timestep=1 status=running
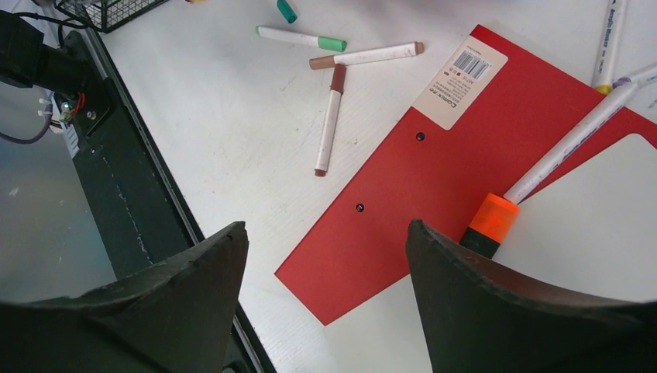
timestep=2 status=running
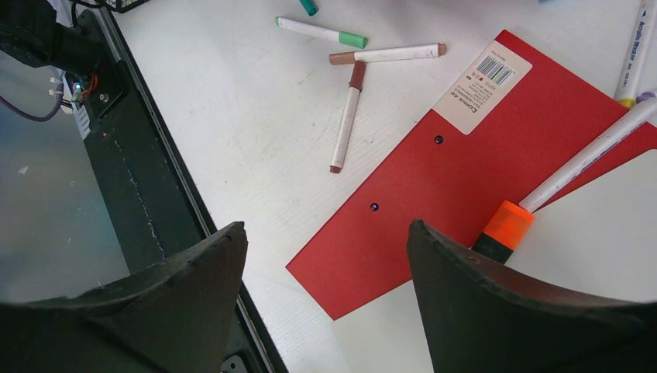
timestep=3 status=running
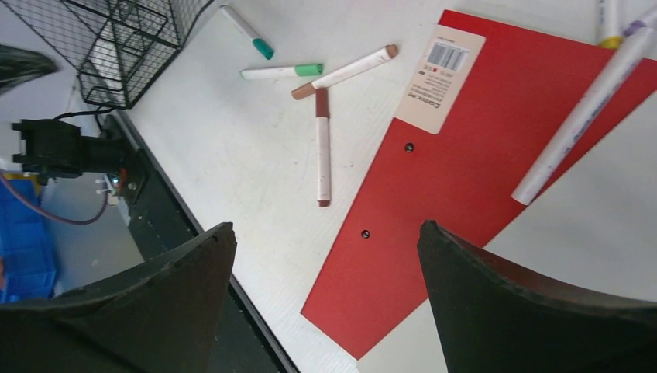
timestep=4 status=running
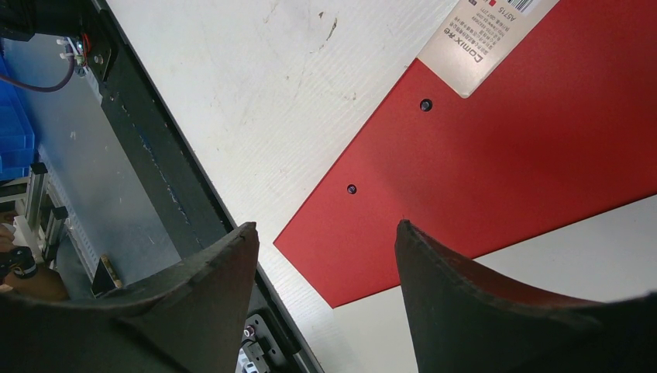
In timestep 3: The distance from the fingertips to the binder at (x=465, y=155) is 16 centimeters.
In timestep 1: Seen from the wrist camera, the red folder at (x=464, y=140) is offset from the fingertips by 12 centimeters right.
